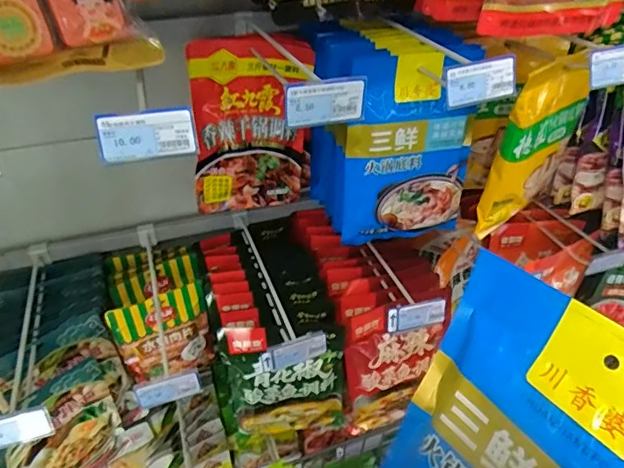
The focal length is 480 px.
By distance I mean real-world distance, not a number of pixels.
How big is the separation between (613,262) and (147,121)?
2.540 feet

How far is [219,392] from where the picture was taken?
3.476 feet

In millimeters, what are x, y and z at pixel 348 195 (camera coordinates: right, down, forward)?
(52, -54, 680)

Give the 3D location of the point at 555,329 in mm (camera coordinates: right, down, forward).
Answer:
(144, 56, 284)

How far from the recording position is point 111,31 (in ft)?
1.437

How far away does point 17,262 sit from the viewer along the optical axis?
34.76 inches

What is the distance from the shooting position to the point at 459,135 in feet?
2.217

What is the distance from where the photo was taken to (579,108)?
671mm

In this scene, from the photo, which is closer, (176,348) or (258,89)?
(258,89)

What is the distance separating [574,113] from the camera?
673 millimetres

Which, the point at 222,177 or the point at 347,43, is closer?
the point at 347,43

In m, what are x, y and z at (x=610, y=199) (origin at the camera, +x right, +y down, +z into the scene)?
(0.457, -0.053, 0.735)

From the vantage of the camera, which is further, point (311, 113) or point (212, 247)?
point (212, 247)

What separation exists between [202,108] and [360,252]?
383mm

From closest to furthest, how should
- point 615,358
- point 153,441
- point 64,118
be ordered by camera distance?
point 615,358
point 64,118
point 153,441

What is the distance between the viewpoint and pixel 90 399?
0.747 metres

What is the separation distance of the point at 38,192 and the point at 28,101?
0.248 m

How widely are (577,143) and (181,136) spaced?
61.9 centimetres

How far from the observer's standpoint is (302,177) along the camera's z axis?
85.4 centimetres

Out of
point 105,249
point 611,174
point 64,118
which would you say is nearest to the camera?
point 611,174

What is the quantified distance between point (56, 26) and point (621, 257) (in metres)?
0.866

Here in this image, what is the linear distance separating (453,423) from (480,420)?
0.021 m

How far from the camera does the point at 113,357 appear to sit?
0.824 m
